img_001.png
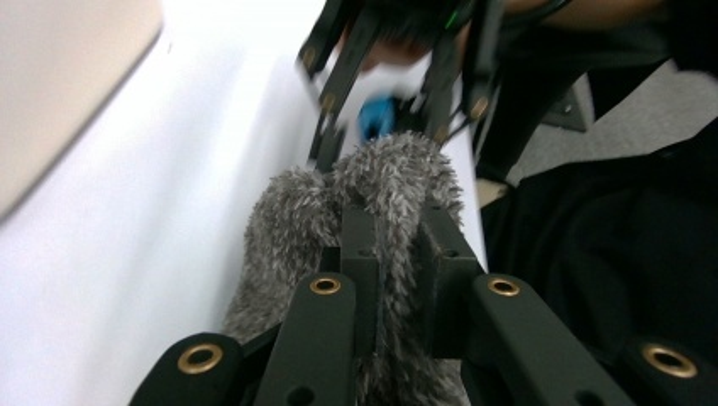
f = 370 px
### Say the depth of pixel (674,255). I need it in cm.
29 cm

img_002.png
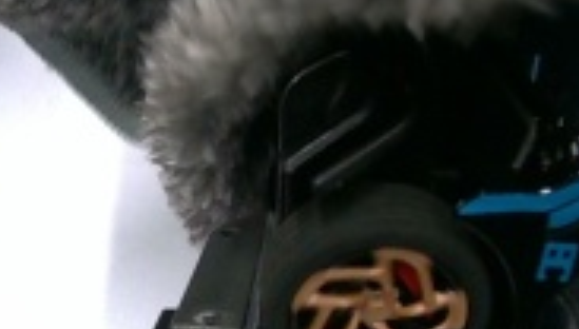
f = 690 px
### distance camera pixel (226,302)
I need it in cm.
7 cm

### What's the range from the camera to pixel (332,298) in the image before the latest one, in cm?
7 cm

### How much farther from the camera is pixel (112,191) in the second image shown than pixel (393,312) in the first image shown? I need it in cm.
15 cm

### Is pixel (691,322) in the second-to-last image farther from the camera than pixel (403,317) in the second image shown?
Yes

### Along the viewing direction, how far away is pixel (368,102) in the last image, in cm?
7 cm

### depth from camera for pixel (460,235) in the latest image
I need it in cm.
7 cm

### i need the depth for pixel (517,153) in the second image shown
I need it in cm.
7 cm

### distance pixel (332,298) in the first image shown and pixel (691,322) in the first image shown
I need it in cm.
32 cm

